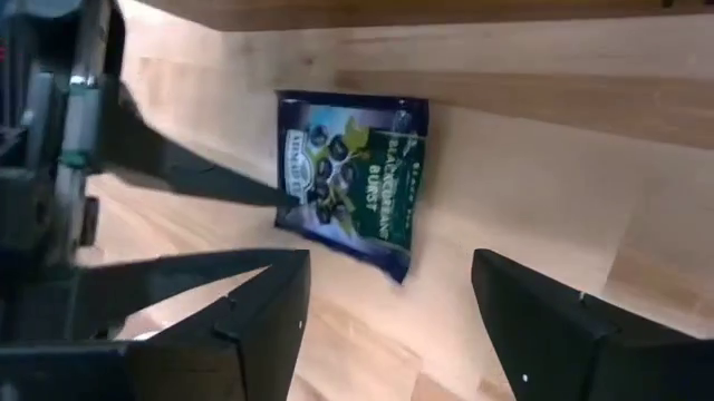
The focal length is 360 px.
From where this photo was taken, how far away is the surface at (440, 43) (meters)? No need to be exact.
~0.12 meters
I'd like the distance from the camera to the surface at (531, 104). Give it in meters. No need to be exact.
~0.11 meters
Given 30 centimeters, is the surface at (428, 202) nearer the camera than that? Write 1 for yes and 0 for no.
1
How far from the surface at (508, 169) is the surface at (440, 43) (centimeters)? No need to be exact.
~5 centimeters
